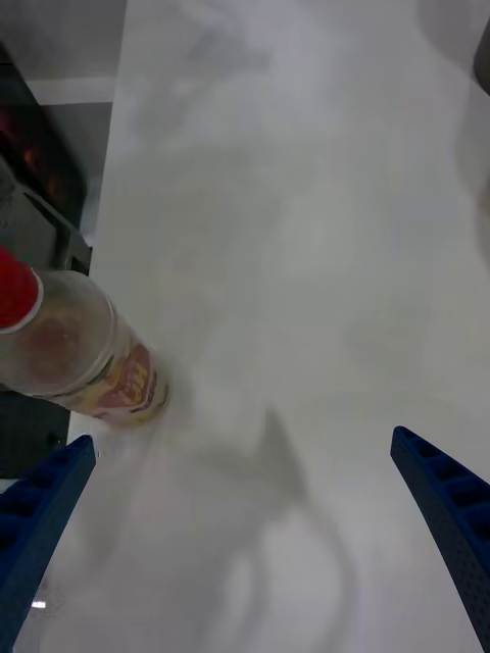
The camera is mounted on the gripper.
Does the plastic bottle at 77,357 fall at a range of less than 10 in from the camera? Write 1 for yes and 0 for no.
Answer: 1
